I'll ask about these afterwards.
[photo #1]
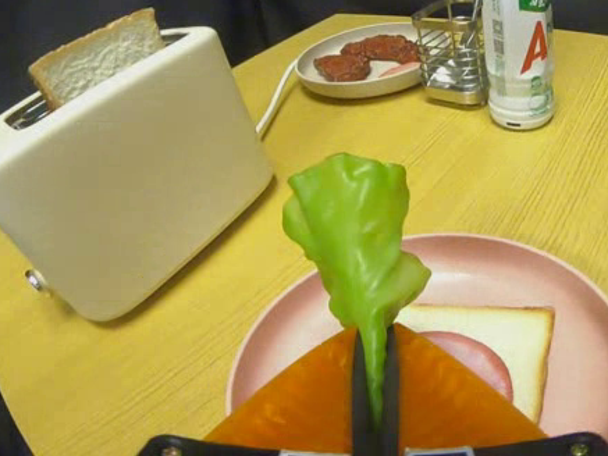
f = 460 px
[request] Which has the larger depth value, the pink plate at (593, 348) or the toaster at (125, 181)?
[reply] toaster
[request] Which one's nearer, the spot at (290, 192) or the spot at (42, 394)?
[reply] spot at (42, 394)
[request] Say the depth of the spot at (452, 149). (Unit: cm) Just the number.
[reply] 37.9
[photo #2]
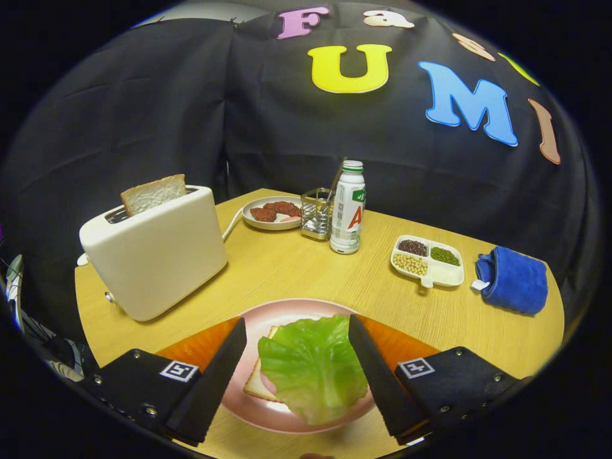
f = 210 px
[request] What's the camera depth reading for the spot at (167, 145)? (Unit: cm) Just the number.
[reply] 64.9
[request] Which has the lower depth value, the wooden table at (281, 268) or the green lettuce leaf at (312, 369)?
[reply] green lettuce leaf
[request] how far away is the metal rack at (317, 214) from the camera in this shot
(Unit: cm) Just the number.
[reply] 45.4
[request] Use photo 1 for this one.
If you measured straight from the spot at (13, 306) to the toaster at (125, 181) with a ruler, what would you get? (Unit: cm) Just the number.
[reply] 23.5
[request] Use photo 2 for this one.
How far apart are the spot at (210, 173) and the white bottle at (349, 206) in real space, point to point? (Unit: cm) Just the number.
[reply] 77.6
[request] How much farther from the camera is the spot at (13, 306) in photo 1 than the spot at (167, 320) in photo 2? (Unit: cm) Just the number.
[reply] 14.5
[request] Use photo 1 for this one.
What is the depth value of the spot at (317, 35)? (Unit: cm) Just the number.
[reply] 68.8
